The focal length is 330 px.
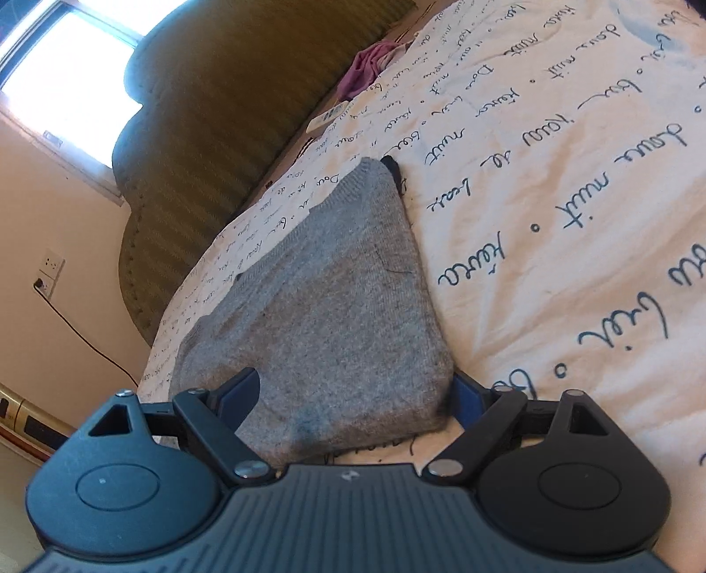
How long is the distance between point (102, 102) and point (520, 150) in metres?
1.391

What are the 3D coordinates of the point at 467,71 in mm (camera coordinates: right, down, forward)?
(119, -226, 262)

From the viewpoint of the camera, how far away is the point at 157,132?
89.6cm

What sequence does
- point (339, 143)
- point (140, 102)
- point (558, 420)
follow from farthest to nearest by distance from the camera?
point (140, 102)
point (339, 143)
point (558, 420)

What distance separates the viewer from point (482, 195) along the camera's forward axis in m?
0.171

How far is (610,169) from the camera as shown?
0.369 feet

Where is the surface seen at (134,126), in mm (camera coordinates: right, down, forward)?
(-744, -584, 850)

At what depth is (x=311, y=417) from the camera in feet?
0.494

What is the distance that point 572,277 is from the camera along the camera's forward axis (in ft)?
0.366

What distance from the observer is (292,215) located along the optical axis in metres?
0.434

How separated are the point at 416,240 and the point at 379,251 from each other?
0.024 meters

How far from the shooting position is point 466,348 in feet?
0.443

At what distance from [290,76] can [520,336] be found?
1.354 metres

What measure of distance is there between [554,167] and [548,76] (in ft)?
0.362

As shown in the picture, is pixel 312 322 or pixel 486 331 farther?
pixel 312 322

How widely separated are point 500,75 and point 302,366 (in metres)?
0.280

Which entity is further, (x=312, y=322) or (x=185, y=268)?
(x=185, y=268)

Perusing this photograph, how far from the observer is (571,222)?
0.122 meters

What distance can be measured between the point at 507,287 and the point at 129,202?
116.1 cm

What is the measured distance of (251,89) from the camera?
102.7 cm

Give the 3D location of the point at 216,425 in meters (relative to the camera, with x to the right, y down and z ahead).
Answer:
(-0.032, 0.032, 0.072)

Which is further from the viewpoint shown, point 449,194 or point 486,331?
point 449,194

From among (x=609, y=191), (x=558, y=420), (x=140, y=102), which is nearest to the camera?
(x=558, y=420)
